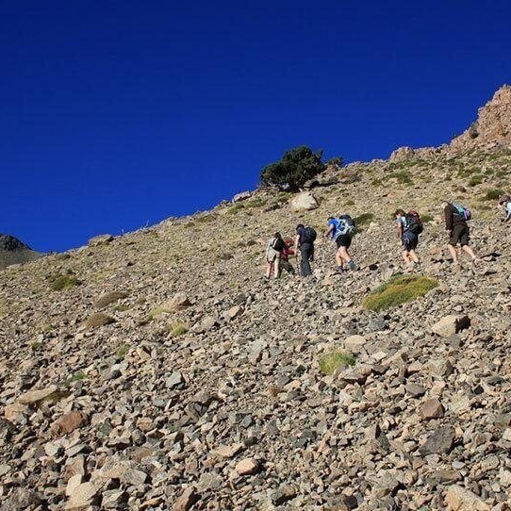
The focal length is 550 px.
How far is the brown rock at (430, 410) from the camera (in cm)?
722.7
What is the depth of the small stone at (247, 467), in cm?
713.7
